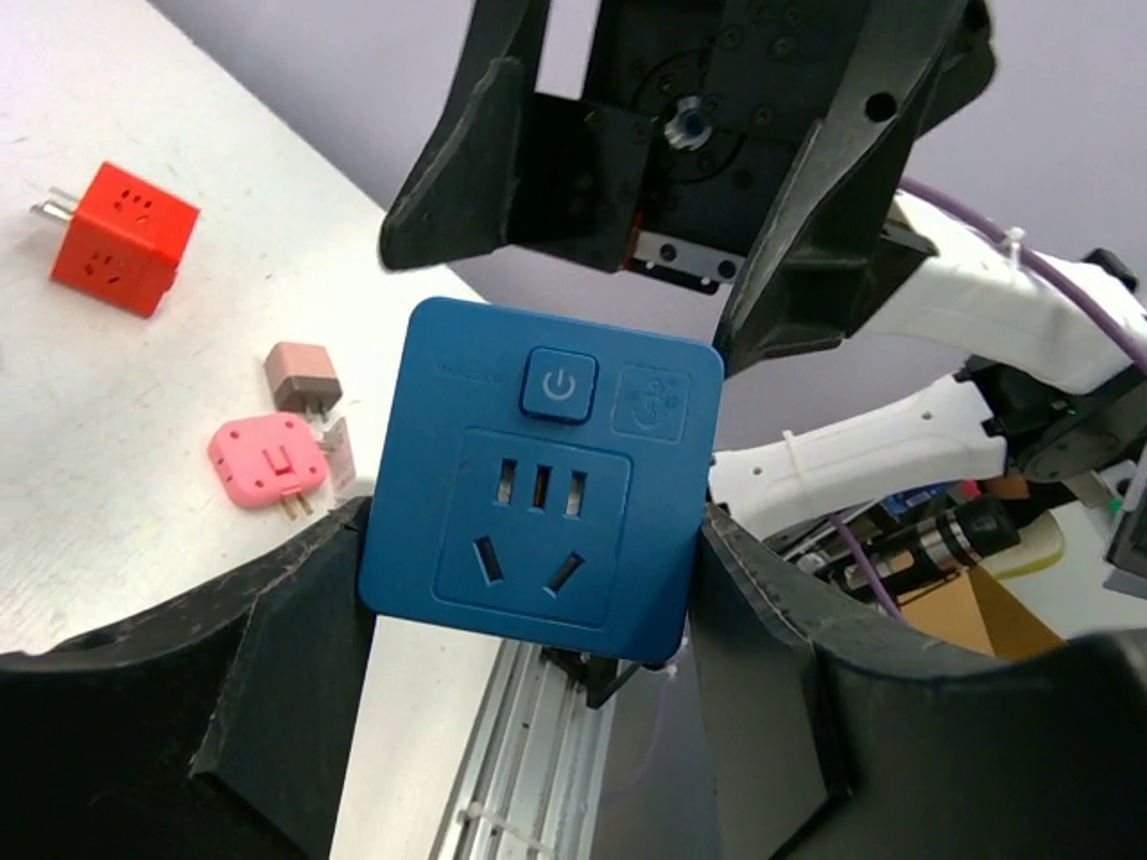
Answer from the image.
Query: In the camera's frame, with x right, y down, z forward, what is the (x, y, z) position of the blue square adapter plug in cm?
Result: (-0.3, 0.7, 12.9)
Query: Locate the orange-red cube adapter in 3D relative to the camera. Output x, y, z in cm, where the axes are x right, y down, z forward.
Result: (-25.5, -12.4, 41.3)
